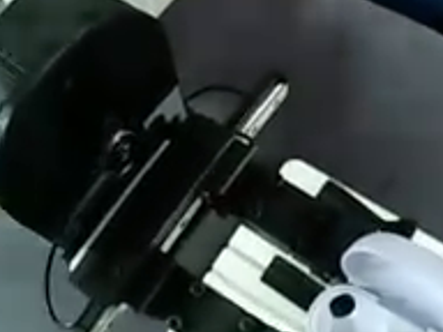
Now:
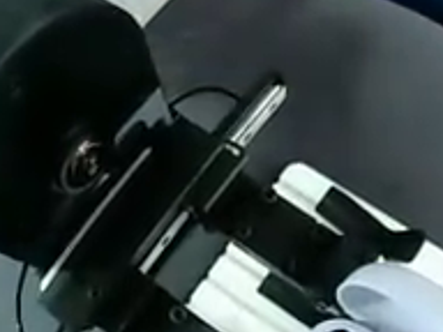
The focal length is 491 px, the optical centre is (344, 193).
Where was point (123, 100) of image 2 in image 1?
[149, 95]
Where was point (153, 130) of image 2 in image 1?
[170, 124]
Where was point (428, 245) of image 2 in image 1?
[420, 233]
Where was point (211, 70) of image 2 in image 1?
[213, 71]
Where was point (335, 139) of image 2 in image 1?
[332, 134]
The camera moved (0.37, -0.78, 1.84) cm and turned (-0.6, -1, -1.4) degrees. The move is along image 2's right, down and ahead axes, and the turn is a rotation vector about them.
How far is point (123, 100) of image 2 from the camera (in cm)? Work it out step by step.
Match in image 1: (149, 95)
Lens distortion: too large to triangulate
Estimated depth ~ 11.9 cm
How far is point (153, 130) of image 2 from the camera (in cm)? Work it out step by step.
Match in image 1: (170, 124)
Lens distortion: too large to triangulate
Estimated depth ~ 14.4 cm
